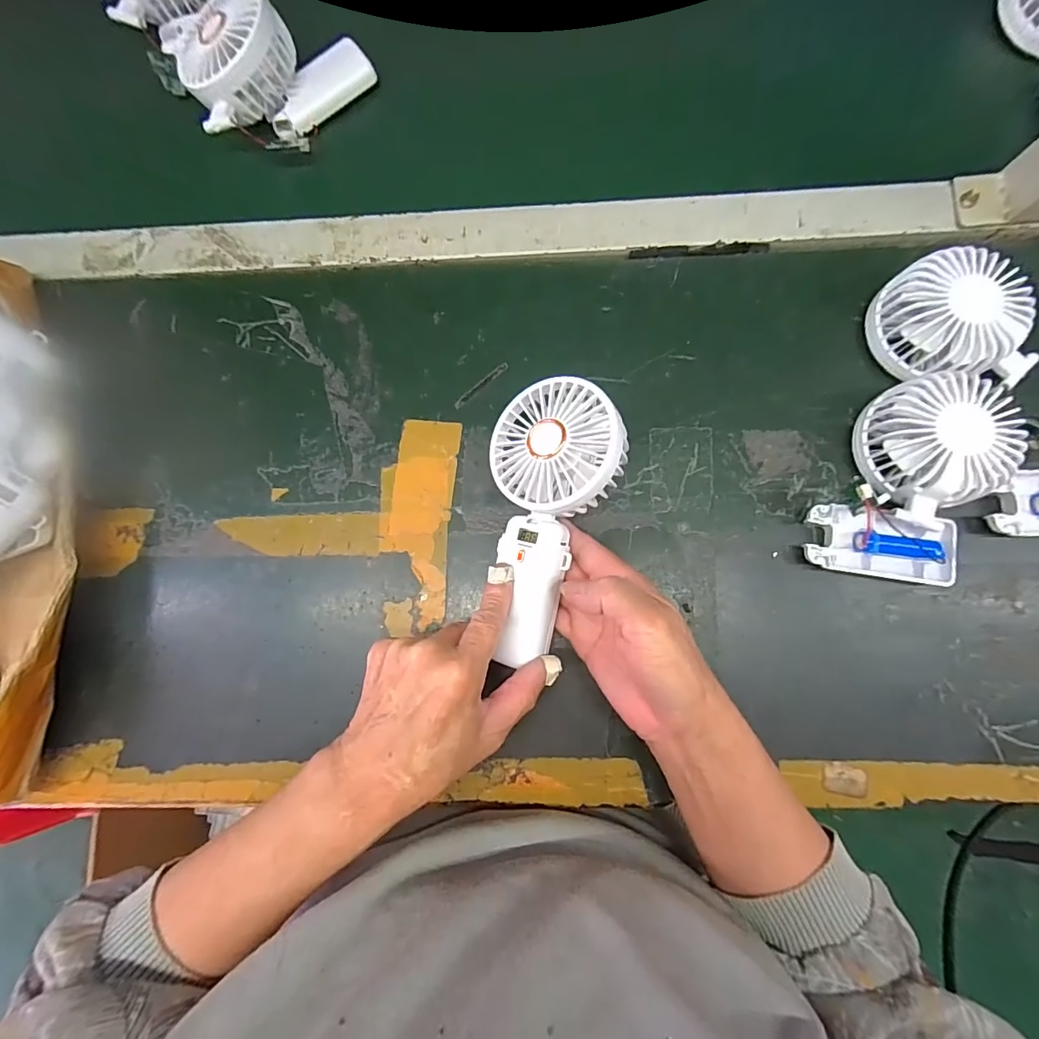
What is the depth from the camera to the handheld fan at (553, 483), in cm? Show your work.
Edge pixels: (602, 391), (492, 660)
Real size across the view: about 18.4 cm
Size in the image = sqrt((602 - 492)^2 + (660 - 391)^2) = 291 px
Focal length: about 480 px
Depth = focal length * real size / size in the image = 480 * 18.4 / 291 = 30.4 cm
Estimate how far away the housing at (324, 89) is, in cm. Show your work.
Edge pixels: (272, 126), (367, 57)
Real size across the view: about 9.6 cm
Size in the image = sqrt((367 - 272)^2 + (126 - 57)^2) = 117 px
Depth = focal length * real size / size in the image = 480 * 9.6 / 117 = 39.4 cm
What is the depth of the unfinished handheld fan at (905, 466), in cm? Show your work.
Edge pixels: (804, 518), (1038, 518)
Real size across the view: about 15.5 cm
Size in the image = 1038 - 804 = 234 px
Depth = focal length * real size / size in the image = 480 * 15.5 / 234 = 31.8 cm
